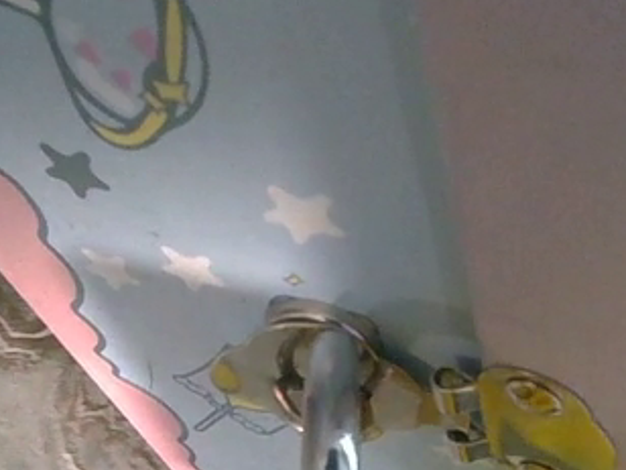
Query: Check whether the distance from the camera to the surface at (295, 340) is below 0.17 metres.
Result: Yes.
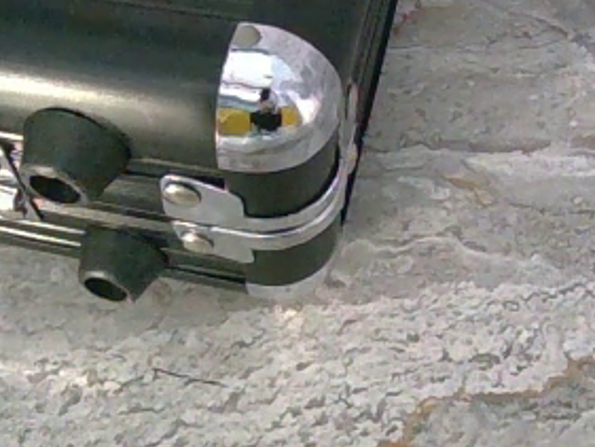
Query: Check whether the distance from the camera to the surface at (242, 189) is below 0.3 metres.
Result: Yes.
